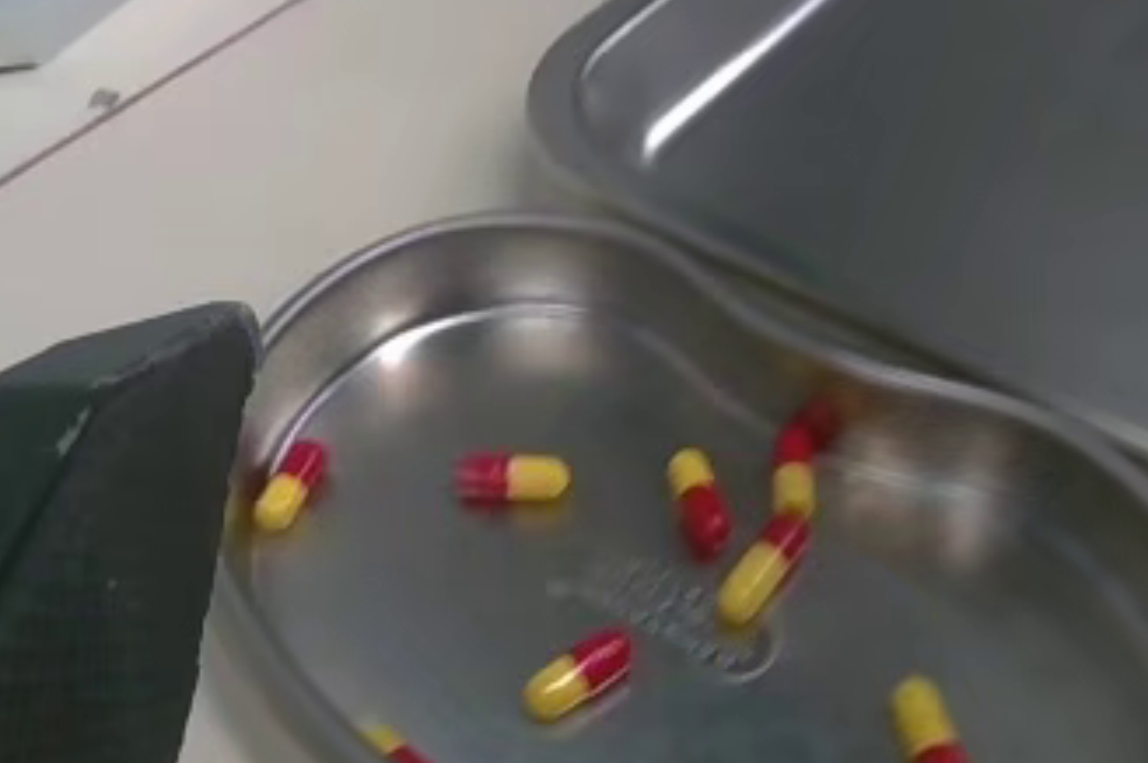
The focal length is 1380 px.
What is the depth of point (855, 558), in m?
0.236
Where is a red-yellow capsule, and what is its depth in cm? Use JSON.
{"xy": [302, 467], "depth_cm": 25.2}
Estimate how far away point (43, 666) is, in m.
0.065
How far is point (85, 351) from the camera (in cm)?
8.3
